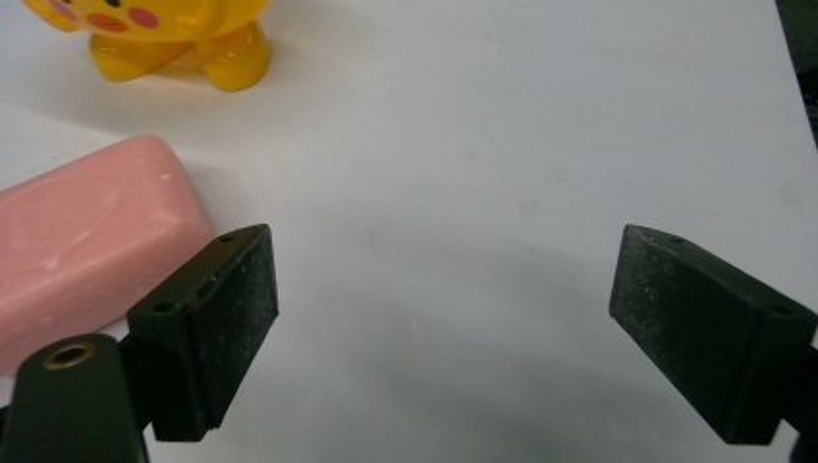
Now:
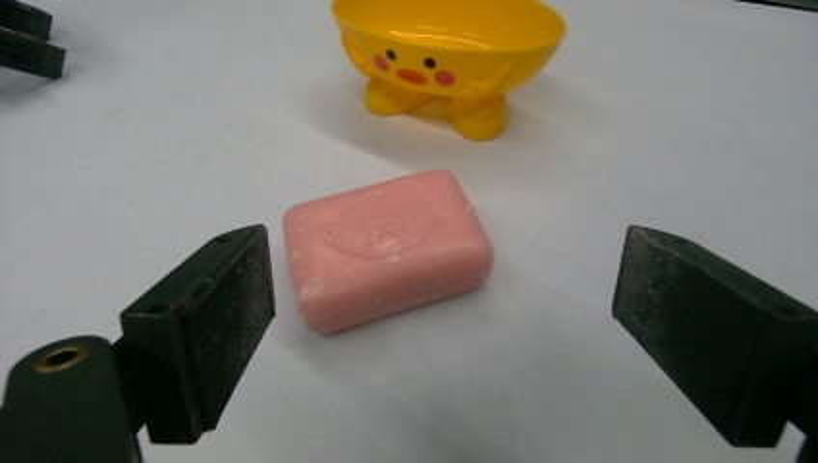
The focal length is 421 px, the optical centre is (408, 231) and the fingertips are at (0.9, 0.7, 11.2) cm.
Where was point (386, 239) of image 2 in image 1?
[47, 240]
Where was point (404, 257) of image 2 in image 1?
[67, 260]
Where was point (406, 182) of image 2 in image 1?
[90, 160]
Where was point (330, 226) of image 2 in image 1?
out of view
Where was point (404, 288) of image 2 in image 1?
[79, 298]
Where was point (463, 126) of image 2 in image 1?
[212, 76]
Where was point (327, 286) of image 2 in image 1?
out of view
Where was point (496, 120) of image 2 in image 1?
[250, 62]
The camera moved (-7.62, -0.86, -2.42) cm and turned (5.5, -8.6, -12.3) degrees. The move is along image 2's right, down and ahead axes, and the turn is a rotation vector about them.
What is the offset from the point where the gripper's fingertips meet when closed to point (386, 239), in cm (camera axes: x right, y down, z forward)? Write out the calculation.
Match in image 1: (47, 240)
Lens distortion: small
With the camera's turn undone = (47, 240) rotated by (-5.5, 8.6, 12.3) degrees = (146, 214)
Parallax in x = 146 - 386 = -240 px
Pixels from centre = 146 - 408 = -262 px
Depth = (focal length * move right - pixels from centre * move ahead) / parallax = (421 * (-7.62) - (-262) * (-2.42)) / (-240) = (-3208.02 - 634.04) / (-240) = -3842.06 / (-240) = 16.0 cm
Right of the camera = (x - centre x) * depth / focal length = (386 - 408) * 16.0 / 421 = -0.8 cm
Down from the camera = (y - centre y) * depth / focal length = (239 - 231) * 16.0 / 421 = 0.3 cm
Offset = (right, down, depth) - fingertips = (-0.8, 0.3, 16.0) - (0.9, 0.7, 11.2) = (-1.7, -0.4, 4.8) cm
Between the fingers? no
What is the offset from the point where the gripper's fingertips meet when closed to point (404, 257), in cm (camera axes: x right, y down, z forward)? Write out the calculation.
Match in image 1: (67, 260)
Lens distortion: small
With the camera's turn undone = (67, 260) rotated by (-5.5, 8.6, 12.3) degrees = (157, 236)
Parallax in x = 157 - 404 = -247 px
Pixels from centre = 157 - 408 = -251 px
Depth = (focal length * move right - pixels from centre * move ahead) / parallax = (421 * (-7.62) - (-251) * (-2.42)) / (-247) = (-3208.02 - 607.42) / (-247) = -3815.44 / (-247) = 15.4 cm
Right of the camera = (x - centre x) * depth / focal length = (404 - 408) * 15.4 / 421 = -0.1 cm
Down from the camera = (y - centre y) * depth / focal length = (257 - 231) * 15.4 / 421 = 1.0 cm
Offset = (right, down, depth) - fingertips = (-0.1, 1.0, 15.4) - (0.9, 0.7, 11.2) = (-1.0, 0.3, 4.2) cm
Between the fingers? no
